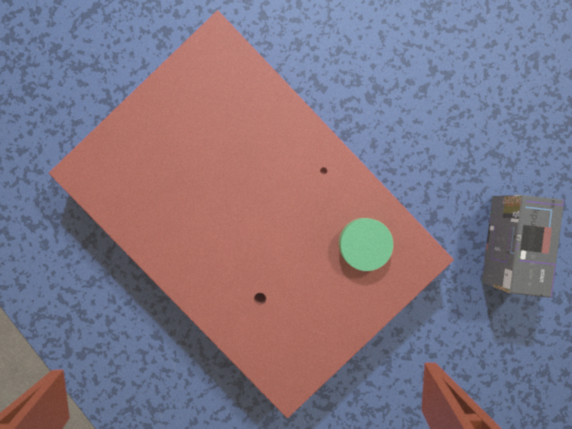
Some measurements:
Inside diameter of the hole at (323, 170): 0.5 centimetres
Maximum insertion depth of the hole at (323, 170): 0.4 centimetres
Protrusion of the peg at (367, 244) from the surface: 1.0 centimetres
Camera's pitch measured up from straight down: 2 degrees
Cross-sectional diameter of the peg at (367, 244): 3.2 centimetres
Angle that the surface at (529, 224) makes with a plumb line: 90 degrees
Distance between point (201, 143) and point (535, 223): 21.4 centimetres
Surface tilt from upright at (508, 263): 0 degrees
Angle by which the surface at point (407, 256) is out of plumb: 90 degrees
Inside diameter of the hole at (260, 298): 0.8 centimetres
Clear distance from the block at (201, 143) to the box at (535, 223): 3.5 centimetres
